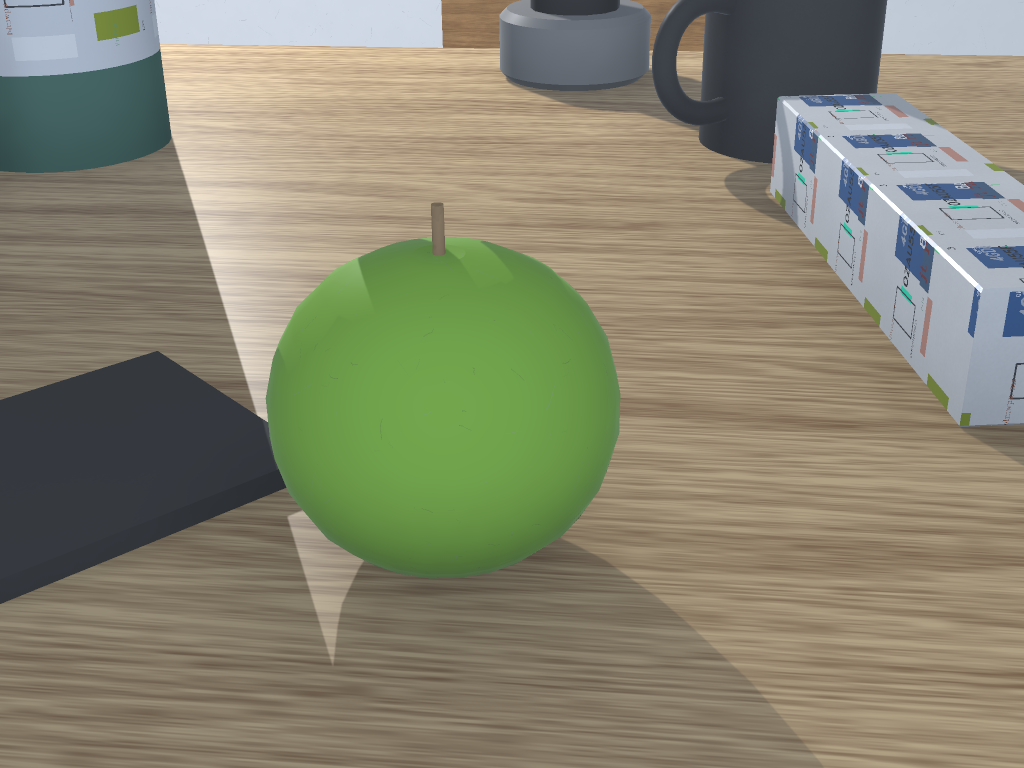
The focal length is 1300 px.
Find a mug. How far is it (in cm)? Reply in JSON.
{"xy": [766, 63], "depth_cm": 52.4}
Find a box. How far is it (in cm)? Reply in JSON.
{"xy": [914, 240], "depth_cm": 35.7}
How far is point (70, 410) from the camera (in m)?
0.334
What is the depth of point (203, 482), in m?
0.301
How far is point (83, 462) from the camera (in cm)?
31.0
